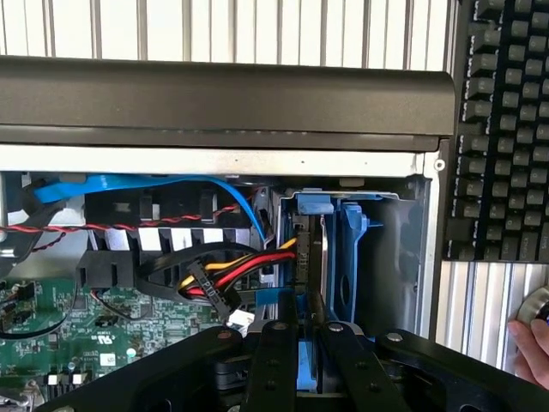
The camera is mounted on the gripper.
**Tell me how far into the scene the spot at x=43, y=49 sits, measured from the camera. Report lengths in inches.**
11.6 inches

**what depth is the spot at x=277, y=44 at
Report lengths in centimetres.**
30.6 centimetres

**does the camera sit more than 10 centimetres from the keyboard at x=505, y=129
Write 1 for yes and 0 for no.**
1

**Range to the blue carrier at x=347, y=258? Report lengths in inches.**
7.9 inches

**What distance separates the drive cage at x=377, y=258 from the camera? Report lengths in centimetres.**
21.6 centimetres

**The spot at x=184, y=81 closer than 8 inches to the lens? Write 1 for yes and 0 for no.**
1

